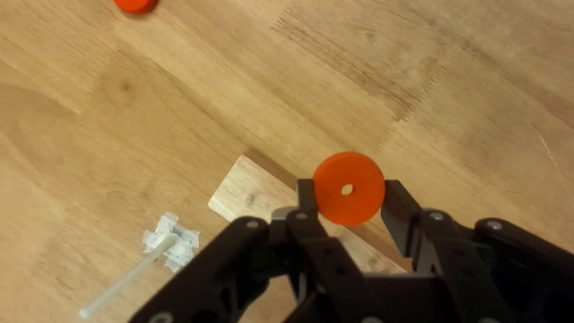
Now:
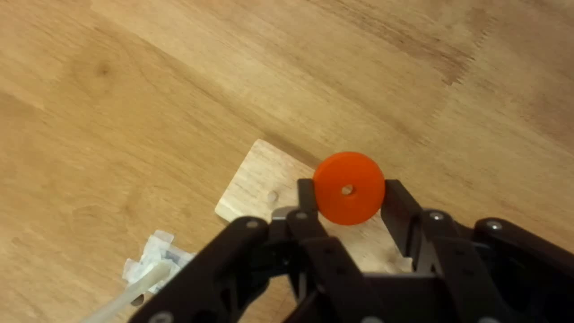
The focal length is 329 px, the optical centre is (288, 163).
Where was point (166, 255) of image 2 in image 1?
[173, 230]
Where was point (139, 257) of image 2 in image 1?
[154, 229]
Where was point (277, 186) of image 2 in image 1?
[254, 192]
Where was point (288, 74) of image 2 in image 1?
[269, 102]
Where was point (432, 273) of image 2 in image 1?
on the gripper
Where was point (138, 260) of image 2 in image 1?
[153, 231]
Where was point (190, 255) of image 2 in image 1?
[190, 231]
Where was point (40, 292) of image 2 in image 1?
[86, 246]
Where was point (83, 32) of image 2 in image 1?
[108, 53]
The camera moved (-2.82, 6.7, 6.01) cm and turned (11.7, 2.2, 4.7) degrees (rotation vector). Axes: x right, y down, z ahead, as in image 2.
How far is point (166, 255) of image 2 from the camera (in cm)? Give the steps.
Match in image 1: (173, 230)
Lens distortion: small
Without the rotation = (173, 230) rotated by (-11.7, -2.2, -4.7) degrees = (159, 317)
Parallax in y = 317 − 255 = 62 px
Pixels from centre = 317 − 163 = 154 px
Depth = (focal length × move down − pixels from centre × move ahead) ÷ parallax = (329 × 6.7 − 154 × 6.01) ÷ 62 = (2204.3 − 925.54) ÷ 62 = 1278.76 ÷ 62 = 20.6 cm
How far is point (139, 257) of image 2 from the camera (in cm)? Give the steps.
Match in image 1: (154, 229)
Lens distortion: small
Without the rotation = (154, 229) rotated by (-11.7, -2.2, -4.7) degrees = (138, 317)
Parallax in y = 317 − 257 = 60 px
Pixels from centre = 317 − 163 = 154 px
Depth = (focal length × move down − pixels from centre × move ahead) ÷ parallax = (329 × 6.7 − 154 × 6.01) ÷ 60 = (2204.3 − 925.54) ÷ 60 = 1278.76 ÷ 60 = 21.3 cm
